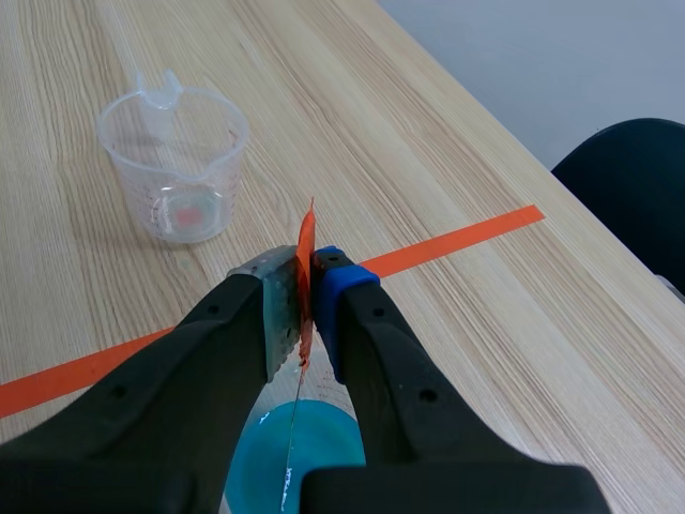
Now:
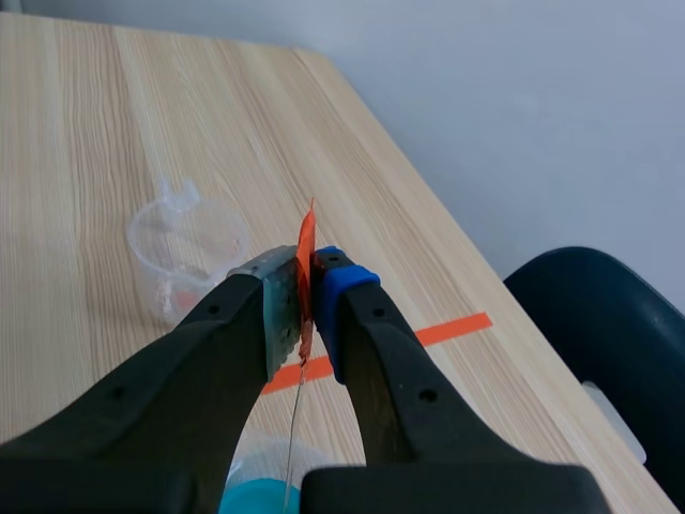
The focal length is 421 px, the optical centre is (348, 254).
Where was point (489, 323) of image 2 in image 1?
[541, 217]
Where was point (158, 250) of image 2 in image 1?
[149, 165]
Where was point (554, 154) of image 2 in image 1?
[594, 31]
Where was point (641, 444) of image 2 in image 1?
out of view
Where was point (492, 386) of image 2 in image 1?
[553, 283]
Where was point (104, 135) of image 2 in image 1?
[71, 48]
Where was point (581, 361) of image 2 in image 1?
[648, 252]
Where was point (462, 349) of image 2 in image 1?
[513, 246]
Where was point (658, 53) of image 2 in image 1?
out of view
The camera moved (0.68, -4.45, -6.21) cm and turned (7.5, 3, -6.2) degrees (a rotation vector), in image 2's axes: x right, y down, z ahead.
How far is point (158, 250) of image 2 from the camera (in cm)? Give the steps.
Same point in image 1: (149, 165)
Lens distortion: small
With the camera's turn undone = (149, 165) rotated by (-7.5, -3, 6.2) degrees = (134, 198)
Disparity in y = 198 − 250 = -52 px
Pixels from centre = 198 − 254 = -56 px
Depth = (focal length × move down − pixels from centre × move ahead) ÷ disparity = (421 × (-4.45) − (-56) × (-6.21)) ÷ (-52) = (-1873.45 − 347.76) ÷ (-52) = -2221.21 ÷ (-52) = 42.7 cm
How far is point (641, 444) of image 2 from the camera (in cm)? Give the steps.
Same point in image 1: out of view, so can't triangulate
Depth ≈ 51.4 cm
